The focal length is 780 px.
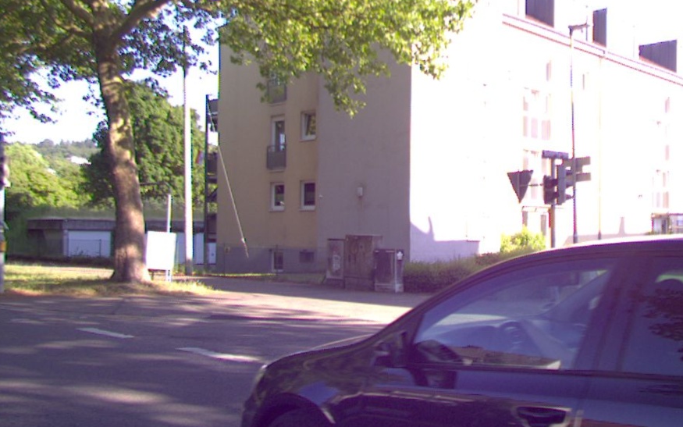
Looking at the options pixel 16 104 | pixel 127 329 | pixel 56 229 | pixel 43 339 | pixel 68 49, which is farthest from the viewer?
pixel 56 229

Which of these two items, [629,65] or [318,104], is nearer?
[318,104]

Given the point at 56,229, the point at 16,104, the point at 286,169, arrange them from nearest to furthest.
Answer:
1. the point at 16,104
2. the point at 286,169
3. the point at 56,229

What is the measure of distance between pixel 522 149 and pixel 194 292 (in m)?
17.7

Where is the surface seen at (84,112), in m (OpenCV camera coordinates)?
(-7.29, -2.87, 24.26)

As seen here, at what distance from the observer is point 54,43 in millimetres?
22819

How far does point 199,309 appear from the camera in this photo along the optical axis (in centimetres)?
1510

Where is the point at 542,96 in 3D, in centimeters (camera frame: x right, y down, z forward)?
(884, -502, 3328)

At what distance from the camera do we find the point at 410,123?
25554mm

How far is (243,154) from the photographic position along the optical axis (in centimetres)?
3494

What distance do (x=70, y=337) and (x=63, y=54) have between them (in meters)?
16.4

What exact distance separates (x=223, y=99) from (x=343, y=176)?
1043 centimetres

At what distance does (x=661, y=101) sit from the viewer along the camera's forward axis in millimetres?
40013

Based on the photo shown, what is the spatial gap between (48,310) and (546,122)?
23.6 metres

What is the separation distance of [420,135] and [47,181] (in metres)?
45.8

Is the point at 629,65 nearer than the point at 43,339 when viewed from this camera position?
No

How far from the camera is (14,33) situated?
24.2m

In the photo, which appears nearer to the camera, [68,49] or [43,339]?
[43,339]

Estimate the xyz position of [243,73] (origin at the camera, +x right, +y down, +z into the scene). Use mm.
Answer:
(-4098, -5919, 35088)

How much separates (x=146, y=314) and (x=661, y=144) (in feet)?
109

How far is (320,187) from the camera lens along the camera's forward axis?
29.0 metres

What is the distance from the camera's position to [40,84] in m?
31.4

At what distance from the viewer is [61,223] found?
159 feet
